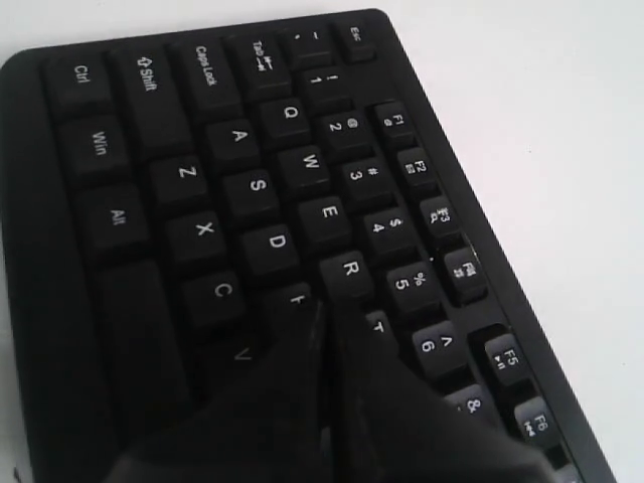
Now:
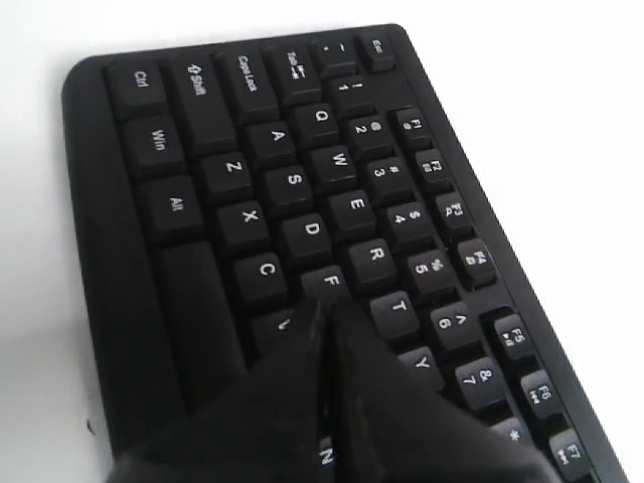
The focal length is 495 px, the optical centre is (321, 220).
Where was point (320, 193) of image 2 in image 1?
[287, 200]
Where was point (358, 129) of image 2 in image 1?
[332, 126]
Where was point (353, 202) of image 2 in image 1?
[325, 210]
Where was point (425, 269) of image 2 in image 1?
[406, 284]
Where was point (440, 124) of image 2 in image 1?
[425, 119]
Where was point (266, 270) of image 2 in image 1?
[221, 291]
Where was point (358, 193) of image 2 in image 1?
[331, 200]
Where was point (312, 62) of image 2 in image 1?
[281, 52]
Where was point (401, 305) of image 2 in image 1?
[379, 327]
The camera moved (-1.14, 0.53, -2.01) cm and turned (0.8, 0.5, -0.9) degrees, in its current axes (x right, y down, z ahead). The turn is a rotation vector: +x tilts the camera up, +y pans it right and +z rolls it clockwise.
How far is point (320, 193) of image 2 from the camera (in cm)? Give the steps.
Match in image 1: (287, 200)
Lens distortion: small
Corrected for the turn = (287, 200) rotated by (-0.8, -0.5, 0.9) degrees = (283, 206)
Parallax in x = 283 − 320 = -37 px
Pixels from centre = 283 − 321 = -38 px
Depth = (focal length × move right − pixels from centre × move ahead) / parallax = (495 × (-1.14) − (-38) × (-2.01)) / (-37) = (-564.3 − 76.38) / (-37) = -640.68 / (-37) = 17.3 cm
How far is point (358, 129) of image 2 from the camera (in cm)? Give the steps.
Match in image 1: (332, 126)
Lens distortion: small
Corrected for the turn = (332, 126) rotated by (-0.8, -0.5, 0.9) degrees = (329, 133)
Parallax in x = 329 − 358 = -29 px
Pixels from centre = 329 − 321 = 8 px
Depth = (focal length × move right − pixels from centre × move ahead) / parallax = (495 × (-1.14) − 8 × (-2.01)) / (-29) = (-564.3 − (-16.08)) / (-29) = -548.22 / (-29) = 18.9 cm
